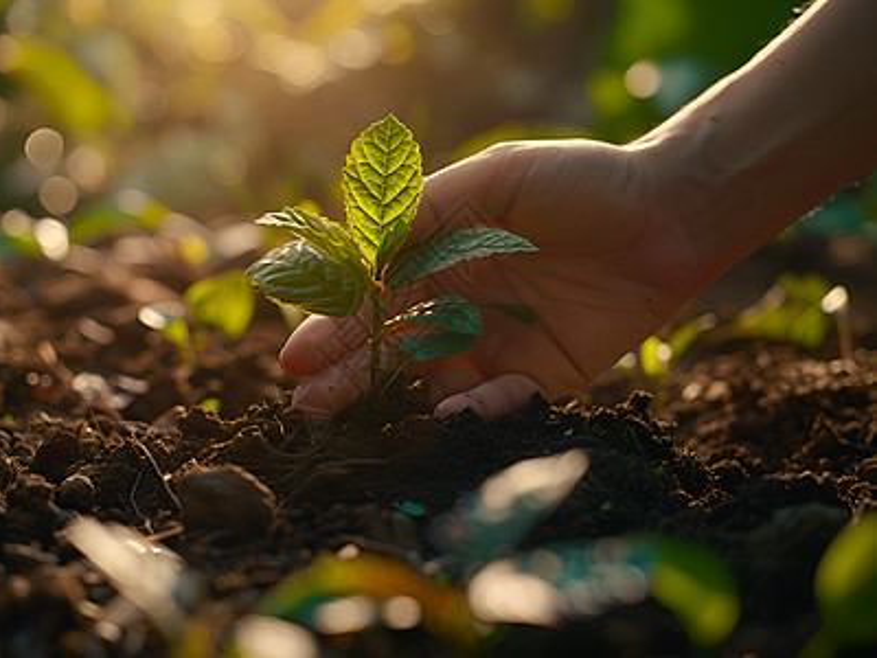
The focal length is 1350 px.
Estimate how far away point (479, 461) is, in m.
0.498
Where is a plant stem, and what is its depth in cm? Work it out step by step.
Location: (376, 338)
Opposite edges: (376, 288), (376, 389)
Span in the image = 389 - 288 = 101 px
Real span ~ 3.9 cm
Distance from the camera = focal length * real span / span in the image = 1350 * 3.9 / 101 = 52.1 cm
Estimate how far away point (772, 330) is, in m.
0.785
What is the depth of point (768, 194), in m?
0.625
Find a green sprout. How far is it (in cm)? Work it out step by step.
Location: (380, 255)
Opposite edges: (290, 207), (474, 338)
Span in the image = sqrt((474 - 290)**2 + (338 - 207)**2) = 226 px
Real span ~ 8.6 cm
Distance from the camera = focal length * real span / span in the image = 1350 * 8.6 / 226 = 51.4 cm
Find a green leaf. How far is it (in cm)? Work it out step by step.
Location: (373, 588)
Opposite edges: (281, 582), (468, 608)
Span in the image = sqrt((468 - 281)**2 + (608 - 582)**2) = 189 px
Real span ~ 5.5 cm
Distance from the camera = focal length * real span / span in the image = 1350 * 5.5 / 189 = 39.3 cm
